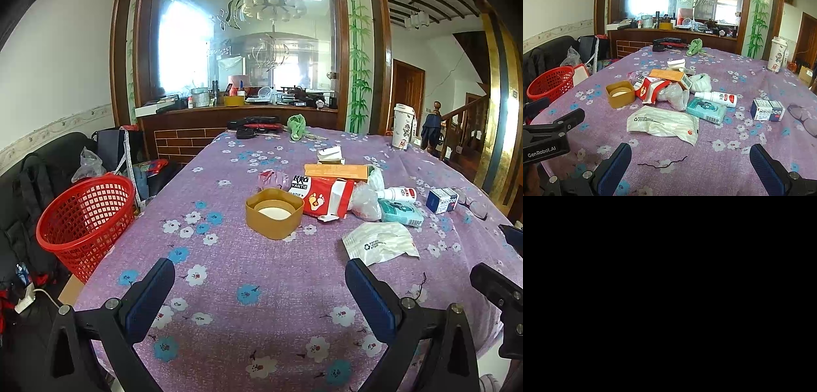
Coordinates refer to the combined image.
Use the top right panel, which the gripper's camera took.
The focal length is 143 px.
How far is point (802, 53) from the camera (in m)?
3.246
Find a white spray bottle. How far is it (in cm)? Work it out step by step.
Pixel: (716, 98)
Edge pixels: (694, 93), (736, 101)
Apparent span = √((736 - 694)² + (101 - 93)²) = 43 px
Actual span ≈ 10.0 cm
Depth = focal length · actual span / apparent span = 143 · 10.0 / 43 = 33.3 cm
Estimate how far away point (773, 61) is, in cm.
62.3
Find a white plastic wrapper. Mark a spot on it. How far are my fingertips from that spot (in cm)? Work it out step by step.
Where the fingertips would meet: pixel (691, 142), depth ≈ 12.9 cm
White plastic wrapper: pixel (663, 123), depth ≈ 23.5 cm
Forward = object depth - fingertip depth = 23.5 - 12.9 = 10.6 cm
Right of the fingertips ≈ -4.7 cm
Down from the fingertips ≈ -0.3 cm
Straight-line distance = √(forward² + right² + down²) = √(10.6² + (-4.7)² + (-0.3)²) = 11.6 cm
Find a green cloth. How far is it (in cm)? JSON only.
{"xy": [695, 47], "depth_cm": 70.8}
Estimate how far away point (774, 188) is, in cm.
6.3
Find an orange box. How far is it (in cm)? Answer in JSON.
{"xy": [671, 76], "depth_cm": 31.5}
